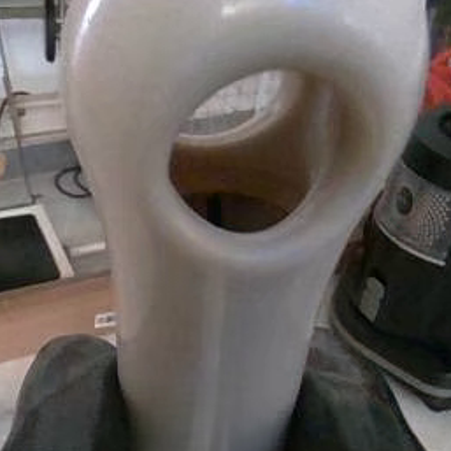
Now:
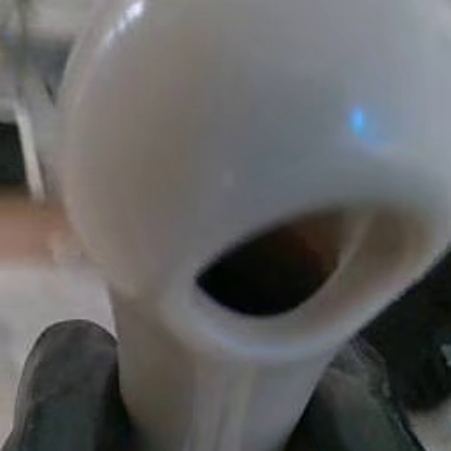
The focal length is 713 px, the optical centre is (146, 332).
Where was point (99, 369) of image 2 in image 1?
on the gripper
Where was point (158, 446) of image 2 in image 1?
on the gripper
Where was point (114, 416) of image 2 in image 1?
on the gripper
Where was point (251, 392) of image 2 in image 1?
moved
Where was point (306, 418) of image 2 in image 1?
on the gripper
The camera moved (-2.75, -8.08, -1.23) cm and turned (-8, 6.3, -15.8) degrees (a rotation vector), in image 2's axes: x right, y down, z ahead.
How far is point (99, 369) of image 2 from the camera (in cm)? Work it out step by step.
In image 1: it moves with the camera, so can't triangulate
Depth by eye ≈ 8.1 cm
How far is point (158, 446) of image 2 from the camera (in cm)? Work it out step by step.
In image 1: it moves with the camera, so can't triangulate
Depth by eye ≈ 8.0 cm
